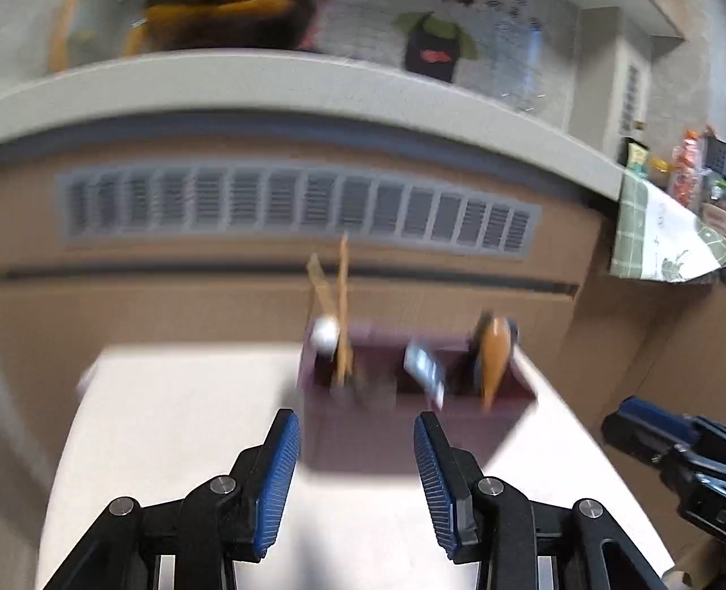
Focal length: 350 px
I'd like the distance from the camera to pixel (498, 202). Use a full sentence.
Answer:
From the lens, pixel (498, 202) is about 40.1 cm away.
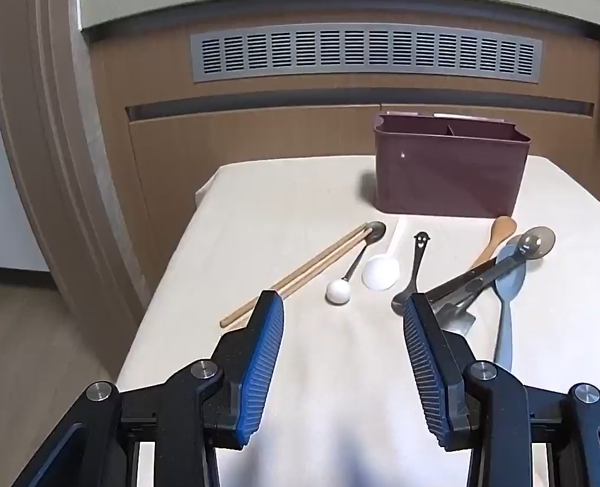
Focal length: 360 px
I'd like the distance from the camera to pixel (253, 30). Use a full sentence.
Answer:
From the lens, pixel (253, 30) is about 47.9 cm away.
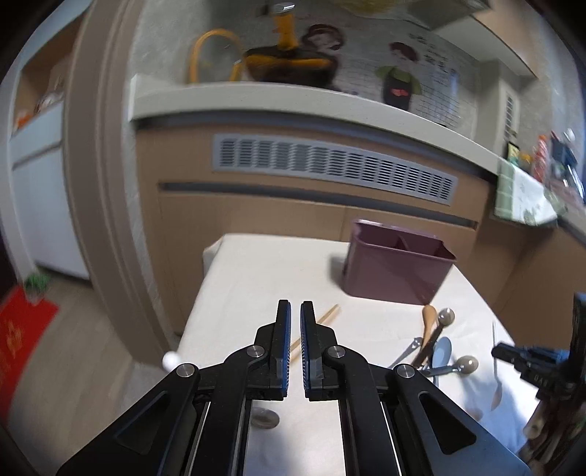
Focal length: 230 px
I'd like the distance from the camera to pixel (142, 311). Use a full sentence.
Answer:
From the lens, pixel (142, 311) is about 47.9 cm away.
